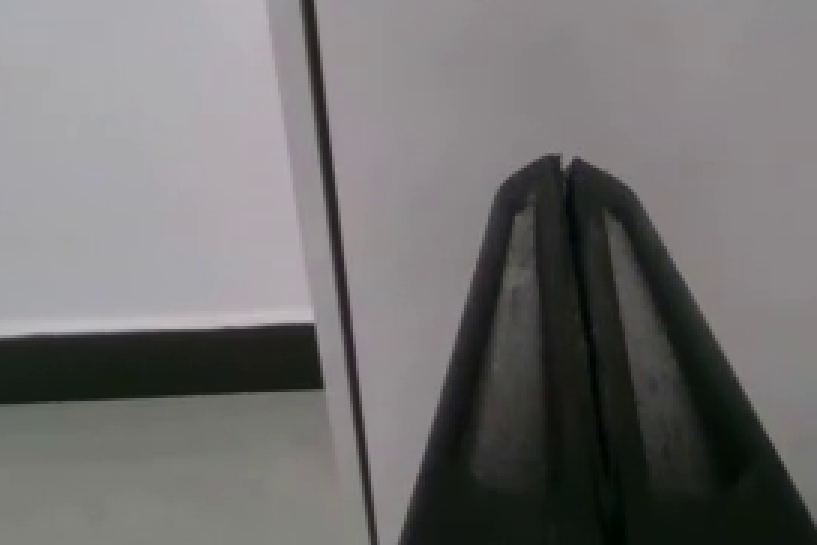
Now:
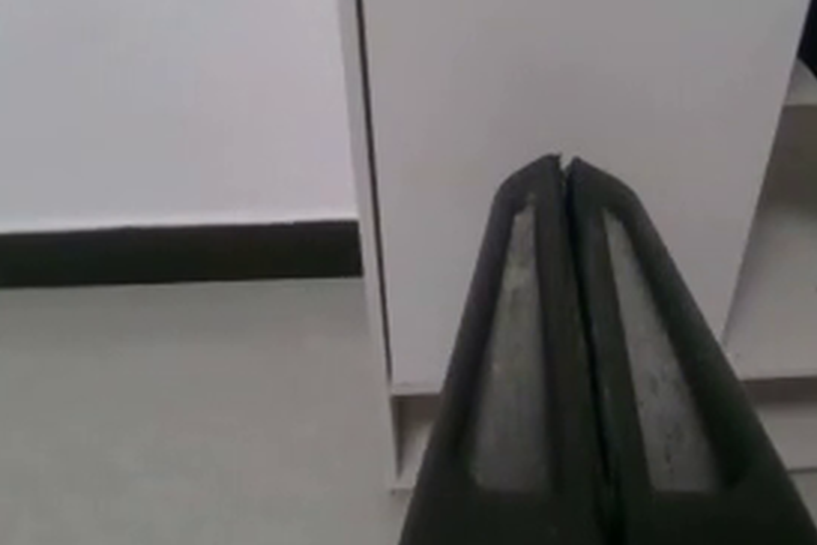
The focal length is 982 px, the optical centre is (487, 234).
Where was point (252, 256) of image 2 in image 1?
[200, 368]
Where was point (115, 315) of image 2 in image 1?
[21, 447]
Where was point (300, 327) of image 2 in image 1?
[261, 465]
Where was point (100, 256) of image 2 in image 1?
[1, 370]
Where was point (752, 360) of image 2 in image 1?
out of view
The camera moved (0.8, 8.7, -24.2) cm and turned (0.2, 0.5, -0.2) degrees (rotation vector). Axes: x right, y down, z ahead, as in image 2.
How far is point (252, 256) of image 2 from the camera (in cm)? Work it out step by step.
In image 1: (200, 368)
Lens distortion: small
Without the rotation = (200, 368) rotated by (-0.2, -0.5, 0.2) degrees = (190, 371)
Shift in y = 371 - 256 = 115 px
Pixels from centre = 371 - 234 = 137 px
Depth = (focal length * move down - pixels from centre * move ahead) / shift = (982 * 8.7 - 137 * (-24.2)) / 115 = (8543.4 - (-3315.4)) / 115 = 11858.8 / 115 = 103.1 cm
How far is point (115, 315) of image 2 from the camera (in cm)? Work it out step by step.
In image 1: (21, 447)
Lens distortion: small
Without the rotation = (21, 447) rotated by (-0.2, -0.5, 0.2) degrees = (9, 450)
Shift in y = 450 - 315 = 135 px
Pixels from centre = 450 - 234 = 216 px
Depth = (focal length * move down - pixels from centre * move ahead) / shift = (982 * 8.7 - 216 * (-24.2)) / 135 = (8543.4 - (-5227.2)) / 135 = 13770.6 / 135 = 102.0 cm
